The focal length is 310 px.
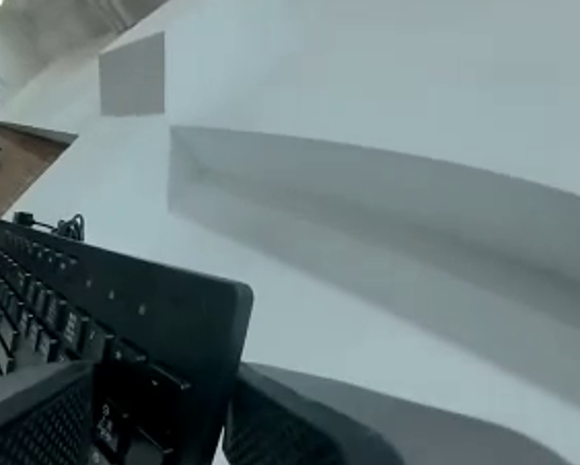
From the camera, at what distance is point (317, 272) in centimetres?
54.1

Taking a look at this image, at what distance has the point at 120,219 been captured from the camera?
645mm

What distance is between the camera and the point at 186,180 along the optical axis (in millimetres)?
765

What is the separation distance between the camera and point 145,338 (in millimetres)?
97

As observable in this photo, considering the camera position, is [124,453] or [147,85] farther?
[147,85]

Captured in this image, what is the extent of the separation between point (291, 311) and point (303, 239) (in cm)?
13.5

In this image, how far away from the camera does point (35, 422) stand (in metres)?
0.060

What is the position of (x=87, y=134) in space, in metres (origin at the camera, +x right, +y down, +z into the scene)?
(-0.573, -0.292, 0.743)

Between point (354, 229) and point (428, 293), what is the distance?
0.522ft

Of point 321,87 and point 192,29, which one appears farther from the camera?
point 192,29

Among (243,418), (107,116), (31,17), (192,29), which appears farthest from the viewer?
(31,17)

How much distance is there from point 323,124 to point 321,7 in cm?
49.6

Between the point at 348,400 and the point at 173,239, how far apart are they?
63.9cm

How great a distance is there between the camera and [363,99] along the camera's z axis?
1.613ft

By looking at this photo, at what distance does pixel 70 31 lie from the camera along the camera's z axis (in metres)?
2.727

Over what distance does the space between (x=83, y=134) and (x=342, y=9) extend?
803 millimetres

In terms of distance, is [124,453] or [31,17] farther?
[31,17]

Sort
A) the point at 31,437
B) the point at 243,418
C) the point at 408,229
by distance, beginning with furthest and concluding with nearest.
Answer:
the point at 408,229, the point at 243,418, the point at 31,437

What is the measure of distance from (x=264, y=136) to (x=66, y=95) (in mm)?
1483

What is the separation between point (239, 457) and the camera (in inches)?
3.77

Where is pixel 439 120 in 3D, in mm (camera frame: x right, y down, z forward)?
(209, -145, 427)

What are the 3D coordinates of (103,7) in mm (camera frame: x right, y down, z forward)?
(-1581, -2185, 2140)

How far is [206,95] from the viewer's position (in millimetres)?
665
